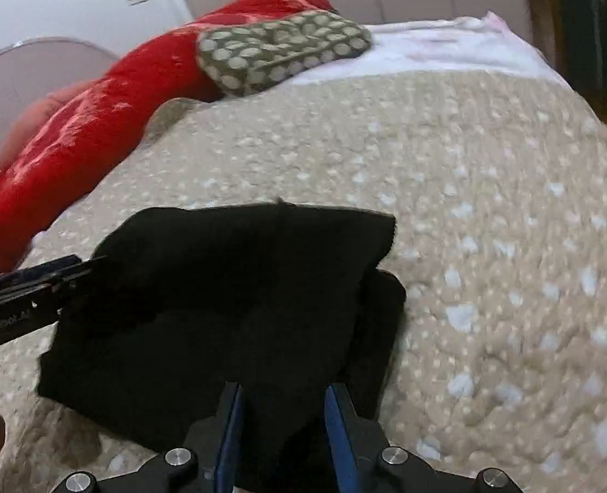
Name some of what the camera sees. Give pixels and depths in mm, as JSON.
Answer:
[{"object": "pants", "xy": [221, 292], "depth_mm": 168}]

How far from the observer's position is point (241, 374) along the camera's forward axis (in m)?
0.140

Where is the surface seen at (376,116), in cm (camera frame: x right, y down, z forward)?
(8.9, -16.0, 38.2)

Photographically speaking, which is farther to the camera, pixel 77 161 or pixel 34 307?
pixel 77 161

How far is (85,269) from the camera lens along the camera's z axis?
6.68 inches

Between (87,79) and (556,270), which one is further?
(87,79)

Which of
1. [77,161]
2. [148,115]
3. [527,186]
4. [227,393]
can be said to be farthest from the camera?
[148,115]

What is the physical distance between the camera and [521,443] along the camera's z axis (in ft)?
0.340

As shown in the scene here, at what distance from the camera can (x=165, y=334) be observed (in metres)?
0.166

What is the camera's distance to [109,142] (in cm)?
55.5

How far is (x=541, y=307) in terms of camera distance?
0.485ft

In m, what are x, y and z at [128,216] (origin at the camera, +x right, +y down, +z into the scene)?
(-0.218, -0.045, 0.383)

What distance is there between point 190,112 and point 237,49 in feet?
0.564

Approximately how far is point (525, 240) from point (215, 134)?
0.450 meters

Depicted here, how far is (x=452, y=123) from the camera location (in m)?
0.326

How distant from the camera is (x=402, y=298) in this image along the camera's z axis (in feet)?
0.556

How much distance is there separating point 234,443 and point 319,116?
0.413m

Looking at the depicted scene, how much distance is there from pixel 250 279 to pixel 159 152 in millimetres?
490
